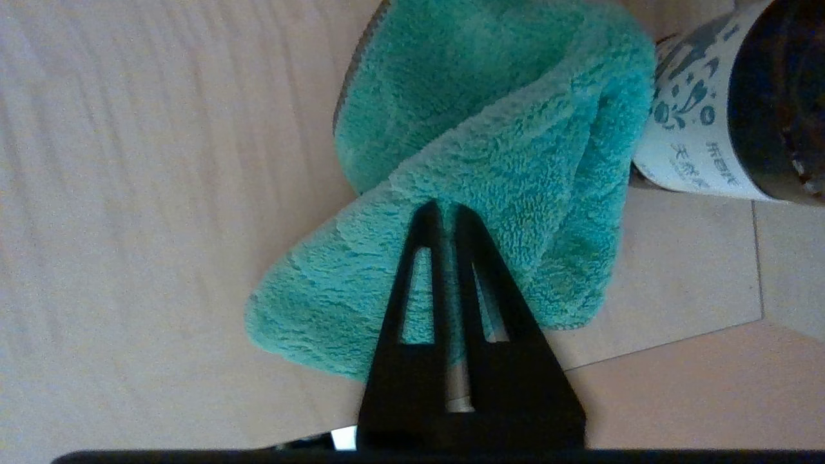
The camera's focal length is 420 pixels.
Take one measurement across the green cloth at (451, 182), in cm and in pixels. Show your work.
Actual size ~ 12.4 cm
Endpoints: (338, 150), (620, 230)
Size in the image = sqrt((620 - 338)**2 + (230 - 150)**2) = 293 px
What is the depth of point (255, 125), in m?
0.198
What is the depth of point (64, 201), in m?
0.199
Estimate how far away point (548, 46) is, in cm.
13.8
